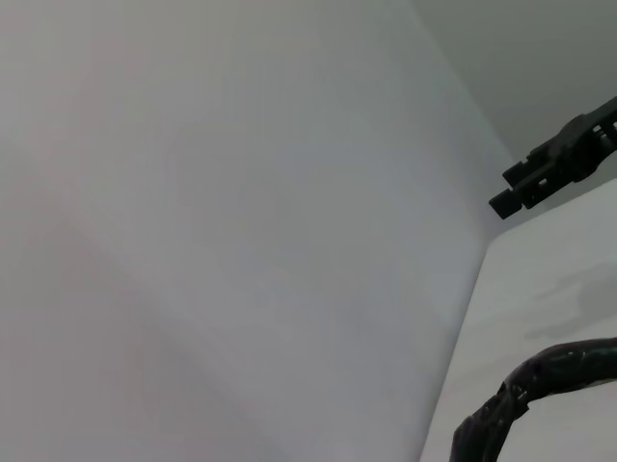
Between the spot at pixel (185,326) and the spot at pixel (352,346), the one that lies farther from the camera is the spot at pixel (352,346).
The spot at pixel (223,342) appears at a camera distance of 16in.
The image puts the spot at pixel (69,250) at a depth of 14in.
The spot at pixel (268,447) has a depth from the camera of 16in.
